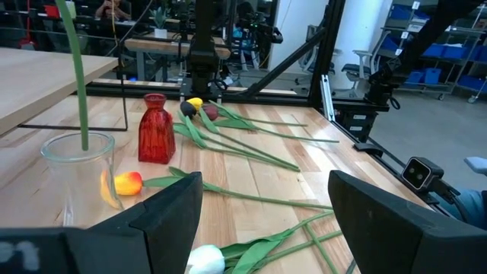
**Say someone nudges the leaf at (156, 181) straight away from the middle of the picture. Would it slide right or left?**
Left.

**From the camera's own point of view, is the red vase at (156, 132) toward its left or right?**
Left.

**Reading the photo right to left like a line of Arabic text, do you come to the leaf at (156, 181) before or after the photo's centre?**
After.

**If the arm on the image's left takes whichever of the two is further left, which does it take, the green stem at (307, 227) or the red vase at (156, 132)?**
The red vase.

